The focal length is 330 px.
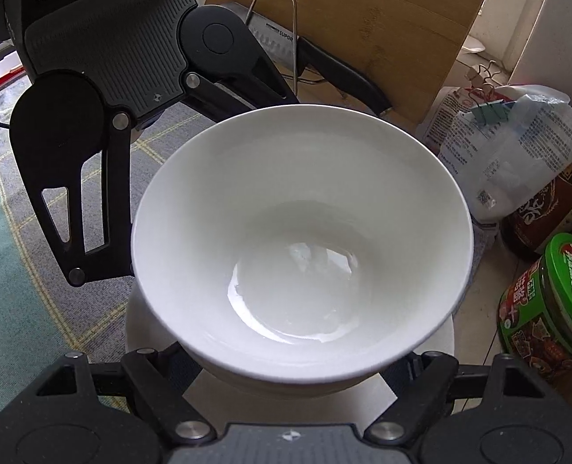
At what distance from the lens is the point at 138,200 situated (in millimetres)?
262

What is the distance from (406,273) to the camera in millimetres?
108

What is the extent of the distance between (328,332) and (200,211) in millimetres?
66

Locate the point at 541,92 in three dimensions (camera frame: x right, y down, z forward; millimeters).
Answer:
(250, -145, 231)

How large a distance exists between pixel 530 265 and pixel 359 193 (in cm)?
25.9

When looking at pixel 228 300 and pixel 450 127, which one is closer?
pixel 228 300

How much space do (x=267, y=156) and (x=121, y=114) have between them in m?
0.06

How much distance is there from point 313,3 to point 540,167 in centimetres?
28.7

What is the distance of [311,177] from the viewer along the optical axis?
0.14m

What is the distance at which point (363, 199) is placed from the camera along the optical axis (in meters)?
0.13

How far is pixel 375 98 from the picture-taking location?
0.29 meters

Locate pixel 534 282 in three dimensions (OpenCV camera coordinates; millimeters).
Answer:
(181, 33, 188)

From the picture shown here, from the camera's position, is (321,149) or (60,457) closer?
(60,457)

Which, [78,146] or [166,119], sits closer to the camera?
[78,146]

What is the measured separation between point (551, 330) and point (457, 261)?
0.17m

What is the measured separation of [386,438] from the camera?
0.165 feet

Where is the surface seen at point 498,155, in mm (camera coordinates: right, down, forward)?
(186, -71, 242)

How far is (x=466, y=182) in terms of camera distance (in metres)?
0.27

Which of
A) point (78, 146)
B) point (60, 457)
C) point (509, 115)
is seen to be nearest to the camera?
point (60, 457)

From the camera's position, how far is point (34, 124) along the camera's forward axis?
0.313 feet

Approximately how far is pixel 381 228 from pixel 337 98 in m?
0.30

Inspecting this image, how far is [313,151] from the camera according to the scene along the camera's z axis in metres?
0.13

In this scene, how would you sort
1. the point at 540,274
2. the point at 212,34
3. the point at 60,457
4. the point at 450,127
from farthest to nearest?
the point at 450,127 → the point at 540,274 → the point at 212,34 → the point at 60,457
